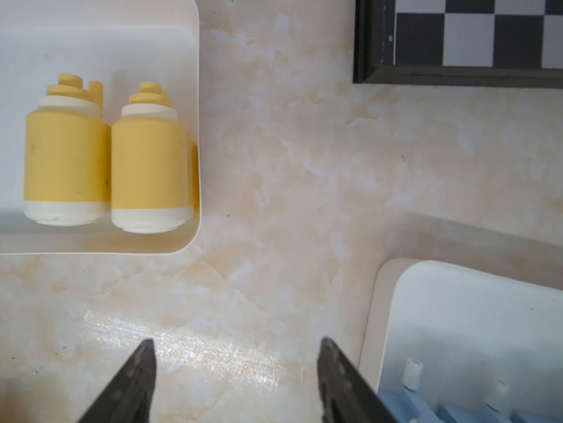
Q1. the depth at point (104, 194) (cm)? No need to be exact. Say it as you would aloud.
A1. sixteen centimetres

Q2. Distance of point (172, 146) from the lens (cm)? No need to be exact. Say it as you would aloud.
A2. sixteen centimetres

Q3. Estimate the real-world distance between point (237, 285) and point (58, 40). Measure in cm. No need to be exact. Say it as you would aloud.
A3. twenty-six centimetres

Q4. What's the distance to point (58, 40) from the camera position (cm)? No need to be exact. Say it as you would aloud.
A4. twenty-two centimetres

